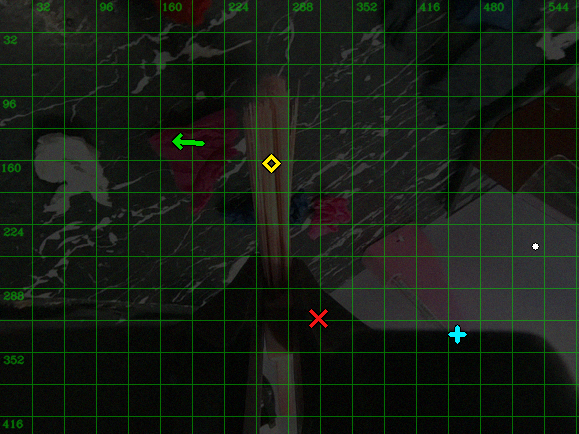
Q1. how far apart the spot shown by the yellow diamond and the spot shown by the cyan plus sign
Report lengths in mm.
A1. 83 mm

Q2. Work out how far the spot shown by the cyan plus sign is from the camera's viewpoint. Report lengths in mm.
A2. 34 mm

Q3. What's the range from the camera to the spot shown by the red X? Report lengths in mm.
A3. 81 mm

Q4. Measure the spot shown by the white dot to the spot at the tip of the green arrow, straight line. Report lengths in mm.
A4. 726 mm

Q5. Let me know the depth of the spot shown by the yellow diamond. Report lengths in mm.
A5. 109 mm

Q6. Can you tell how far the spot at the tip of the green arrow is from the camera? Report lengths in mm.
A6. 198 mm

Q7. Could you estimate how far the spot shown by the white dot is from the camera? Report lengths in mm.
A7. 670 mm

